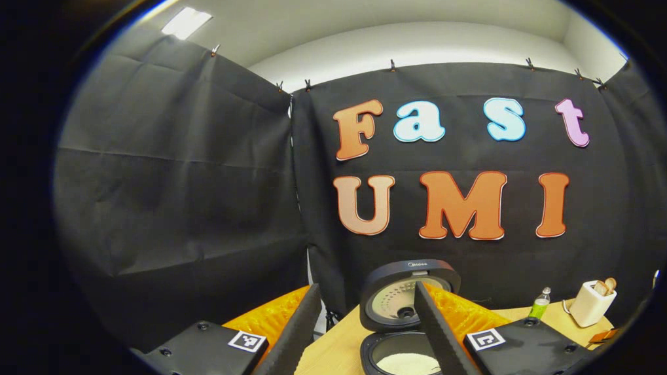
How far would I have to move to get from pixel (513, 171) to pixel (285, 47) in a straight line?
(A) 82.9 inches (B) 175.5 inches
A

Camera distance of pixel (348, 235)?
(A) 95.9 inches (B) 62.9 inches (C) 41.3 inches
C

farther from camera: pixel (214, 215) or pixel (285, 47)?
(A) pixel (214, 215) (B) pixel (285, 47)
B

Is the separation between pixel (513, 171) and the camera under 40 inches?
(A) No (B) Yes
B

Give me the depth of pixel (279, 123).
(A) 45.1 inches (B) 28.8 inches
A

